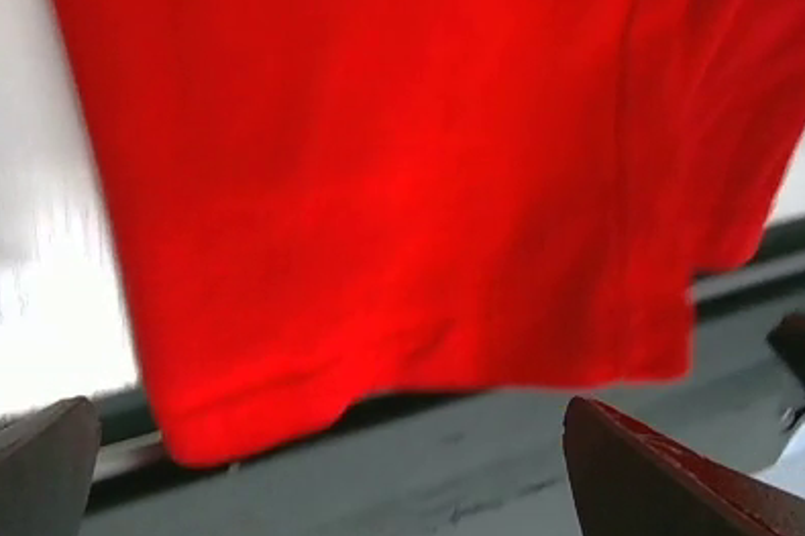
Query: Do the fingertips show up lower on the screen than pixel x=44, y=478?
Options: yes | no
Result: no
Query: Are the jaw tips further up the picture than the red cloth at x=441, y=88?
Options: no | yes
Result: no
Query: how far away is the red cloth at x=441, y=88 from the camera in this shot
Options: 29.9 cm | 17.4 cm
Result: 17.4 cm
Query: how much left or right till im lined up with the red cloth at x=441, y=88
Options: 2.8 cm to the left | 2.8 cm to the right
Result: 2.8 cm to the right
